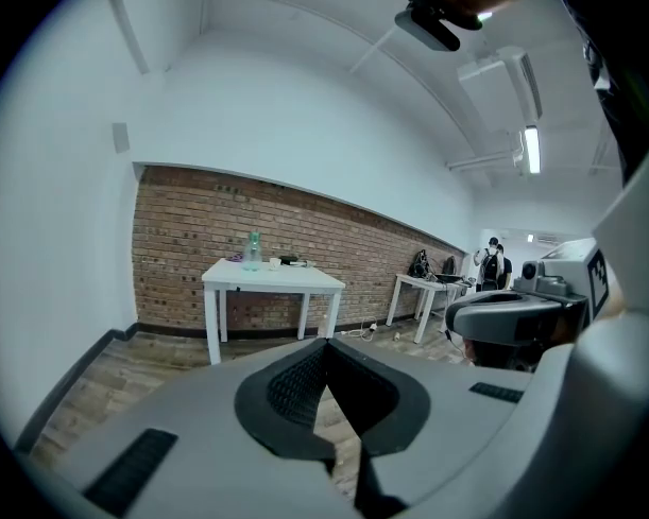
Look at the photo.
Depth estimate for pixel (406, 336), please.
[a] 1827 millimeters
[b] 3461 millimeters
a
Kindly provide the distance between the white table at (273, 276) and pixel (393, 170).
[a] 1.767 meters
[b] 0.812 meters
a
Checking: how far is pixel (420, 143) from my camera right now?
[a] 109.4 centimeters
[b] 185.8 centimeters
b
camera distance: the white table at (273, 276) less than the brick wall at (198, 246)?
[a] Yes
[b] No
a
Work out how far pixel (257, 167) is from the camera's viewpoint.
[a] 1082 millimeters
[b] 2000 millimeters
a
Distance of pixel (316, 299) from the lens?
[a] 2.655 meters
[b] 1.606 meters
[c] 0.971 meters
b
